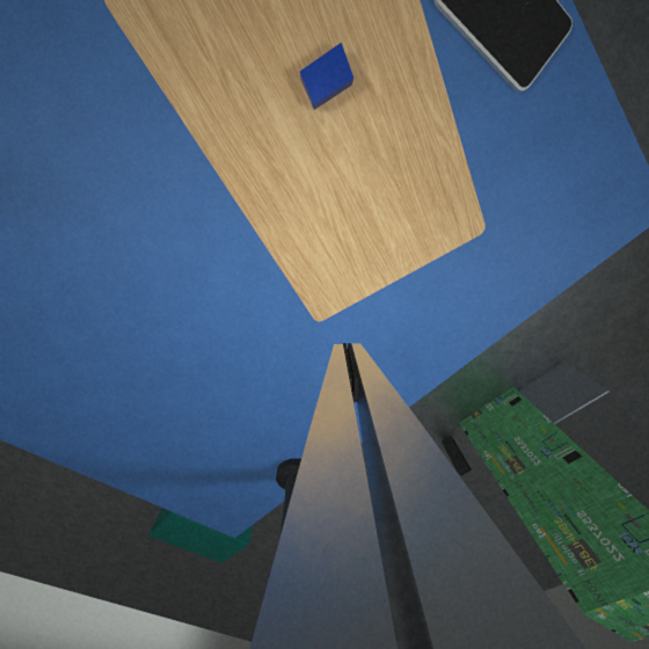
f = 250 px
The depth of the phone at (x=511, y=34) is 27.0 cm.
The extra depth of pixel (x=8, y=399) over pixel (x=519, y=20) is 20.7 cm.
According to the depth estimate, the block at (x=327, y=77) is 27.4 cm from the camera.
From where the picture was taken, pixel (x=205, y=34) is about 27.1 cm away.
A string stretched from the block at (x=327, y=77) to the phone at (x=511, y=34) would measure 20.3 cm.
